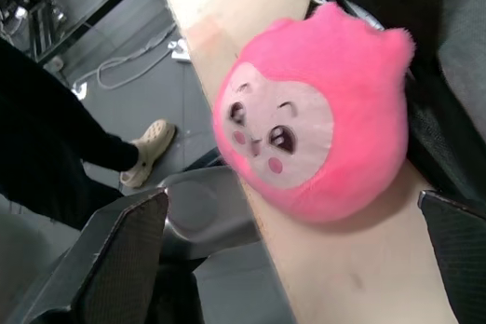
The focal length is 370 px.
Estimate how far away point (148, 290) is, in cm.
8.7
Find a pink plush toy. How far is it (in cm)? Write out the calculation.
Position in the image: (310, 109)
Opposite edges: (280, 209), (352, 18)
Size in the image = √((352 - 280)² + (209 - 18)²) = 204 px
True size ≈ 8.3 cm
Depth = focal length × true size / size in the image = 370 × 8.3 / 204 = 15.1 cm
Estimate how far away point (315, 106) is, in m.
0.142
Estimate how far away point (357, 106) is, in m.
0.137
